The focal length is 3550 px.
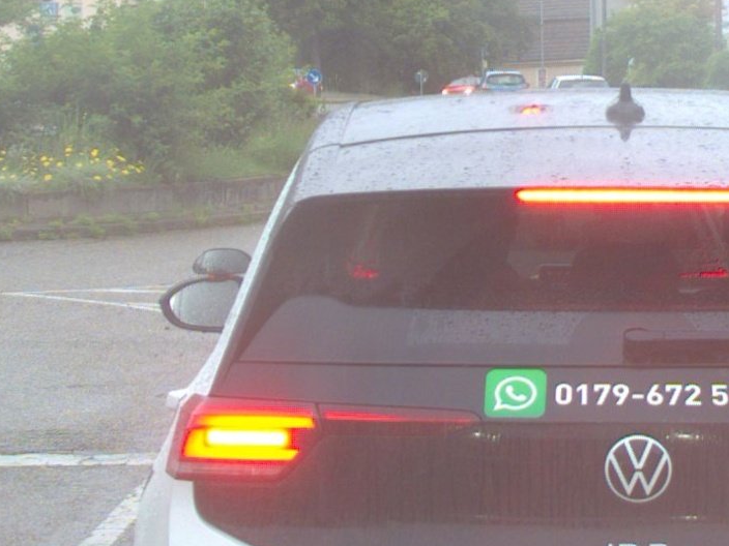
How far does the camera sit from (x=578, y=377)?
5.78m

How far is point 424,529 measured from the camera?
5802 mm

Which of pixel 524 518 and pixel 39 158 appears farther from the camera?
pixel 39 158

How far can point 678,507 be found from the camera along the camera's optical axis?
5.76 meters

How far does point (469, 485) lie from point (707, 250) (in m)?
0.56

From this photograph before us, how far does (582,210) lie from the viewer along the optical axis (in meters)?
5.83

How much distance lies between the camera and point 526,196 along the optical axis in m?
5.82

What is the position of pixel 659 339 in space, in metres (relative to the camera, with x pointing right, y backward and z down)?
(0.48, -5.75, 0.11)

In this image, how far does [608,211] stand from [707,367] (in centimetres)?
31

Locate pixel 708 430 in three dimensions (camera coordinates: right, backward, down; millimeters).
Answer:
(559, -5749, 256)

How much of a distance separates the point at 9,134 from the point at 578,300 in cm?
3035

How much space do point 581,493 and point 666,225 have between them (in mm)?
486

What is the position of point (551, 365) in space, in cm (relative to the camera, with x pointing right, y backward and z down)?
(30, -579, 15)

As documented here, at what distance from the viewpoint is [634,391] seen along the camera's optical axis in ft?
19.0

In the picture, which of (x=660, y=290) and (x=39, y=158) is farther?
(x=39, y=158)

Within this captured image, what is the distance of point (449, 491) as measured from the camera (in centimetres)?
577

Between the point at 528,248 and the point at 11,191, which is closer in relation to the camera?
the point at 528,248

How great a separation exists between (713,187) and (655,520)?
1.81ft

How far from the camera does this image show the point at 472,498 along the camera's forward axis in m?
5.82

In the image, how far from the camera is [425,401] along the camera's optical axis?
19.3ft

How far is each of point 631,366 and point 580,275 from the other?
0.17m
